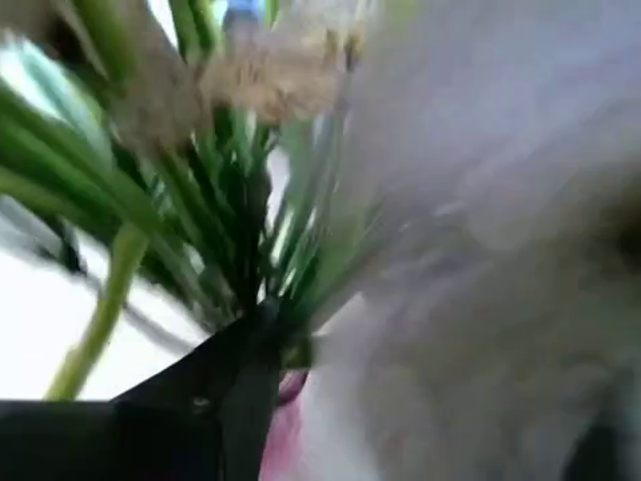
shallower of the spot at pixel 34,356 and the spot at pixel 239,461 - the spot at pixel 239,461
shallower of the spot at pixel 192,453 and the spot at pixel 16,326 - the spot at pixel 192,453
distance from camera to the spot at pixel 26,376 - 0.257 m
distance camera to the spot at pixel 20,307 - 0.275 m
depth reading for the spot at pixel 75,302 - 0.290 m
